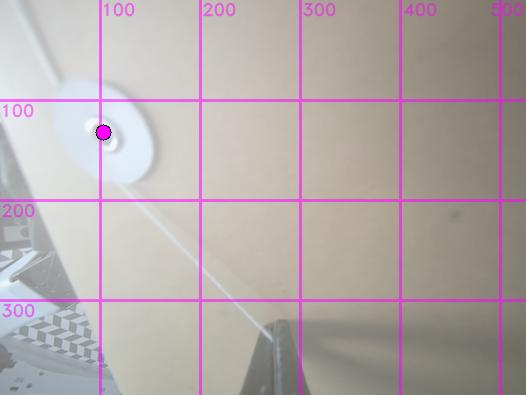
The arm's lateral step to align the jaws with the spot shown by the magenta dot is 0.05 metres left.
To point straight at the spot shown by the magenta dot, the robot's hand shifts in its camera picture up.
